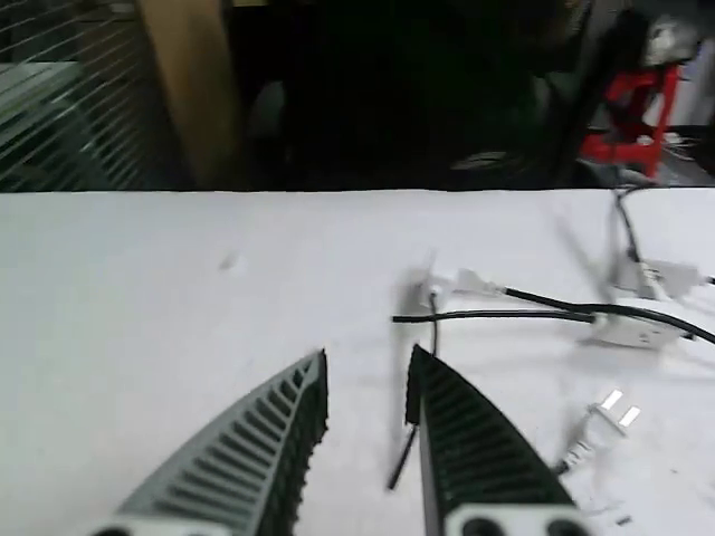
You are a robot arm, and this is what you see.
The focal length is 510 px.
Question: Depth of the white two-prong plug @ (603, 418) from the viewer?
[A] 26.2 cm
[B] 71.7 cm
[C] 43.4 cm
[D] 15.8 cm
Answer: A

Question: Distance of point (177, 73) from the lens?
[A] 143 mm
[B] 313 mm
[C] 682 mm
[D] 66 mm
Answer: C

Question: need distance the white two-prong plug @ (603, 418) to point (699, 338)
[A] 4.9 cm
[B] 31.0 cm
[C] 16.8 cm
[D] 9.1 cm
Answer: D

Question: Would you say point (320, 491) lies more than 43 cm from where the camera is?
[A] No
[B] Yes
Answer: A

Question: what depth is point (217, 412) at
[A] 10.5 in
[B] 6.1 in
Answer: A

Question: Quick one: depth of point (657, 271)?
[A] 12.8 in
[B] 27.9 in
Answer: A

